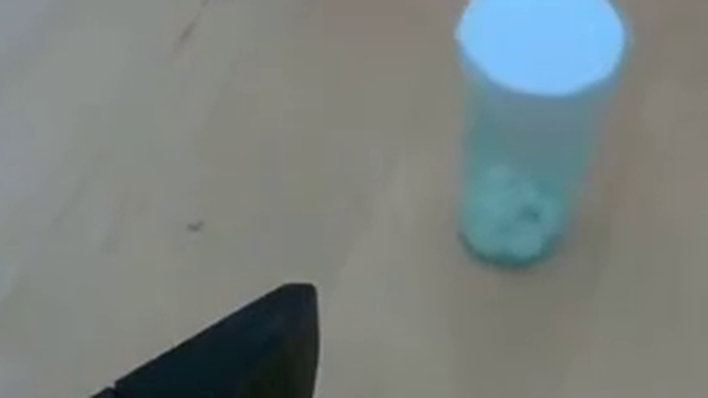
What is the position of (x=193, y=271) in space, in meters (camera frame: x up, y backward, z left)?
(-0.015, -0.185, 0.033)

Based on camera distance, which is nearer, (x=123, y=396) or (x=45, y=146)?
(x=123, y=396)

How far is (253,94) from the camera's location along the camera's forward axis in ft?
0.685

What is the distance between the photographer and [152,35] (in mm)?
221

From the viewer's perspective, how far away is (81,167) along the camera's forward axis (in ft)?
0.658

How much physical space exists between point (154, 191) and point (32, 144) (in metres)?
0.033

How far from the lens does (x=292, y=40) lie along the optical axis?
0.217 metres

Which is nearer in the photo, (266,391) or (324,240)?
(266,391)

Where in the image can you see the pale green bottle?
(537,118)

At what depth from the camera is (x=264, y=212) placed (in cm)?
19.1

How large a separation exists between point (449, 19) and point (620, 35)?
9.0cm

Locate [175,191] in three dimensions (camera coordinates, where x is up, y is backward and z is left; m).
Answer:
(0.002, -0.195, 0.039)

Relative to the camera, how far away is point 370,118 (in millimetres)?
203

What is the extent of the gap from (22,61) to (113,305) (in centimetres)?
7.5

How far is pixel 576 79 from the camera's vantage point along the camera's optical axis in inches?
5.07

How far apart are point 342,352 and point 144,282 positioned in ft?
0.148

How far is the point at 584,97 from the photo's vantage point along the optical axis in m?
0.131

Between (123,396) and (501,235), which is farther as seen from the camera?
(501,235)
